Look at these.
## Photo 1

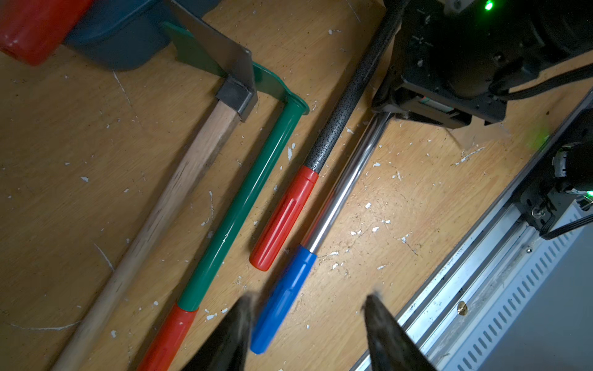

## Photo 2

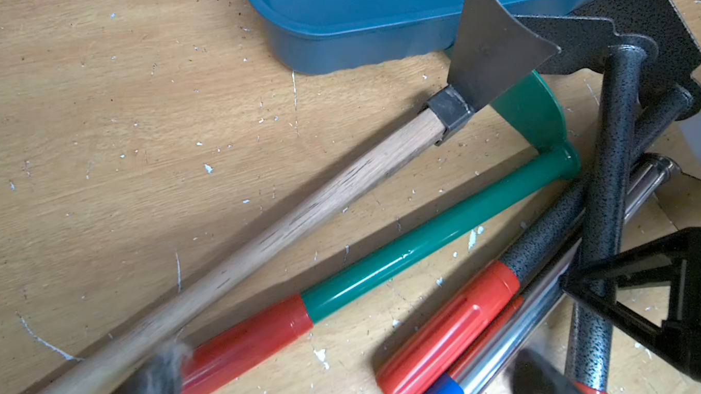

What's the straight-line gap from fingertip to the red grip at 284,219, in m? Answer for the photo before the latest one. 0.126 m.
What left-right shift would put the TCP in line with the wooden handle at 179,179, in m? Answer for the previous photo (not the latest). Left: 0.119 m.
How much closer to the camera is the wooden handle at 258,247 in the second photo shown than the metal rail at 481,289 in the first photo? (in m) 0.049 m.
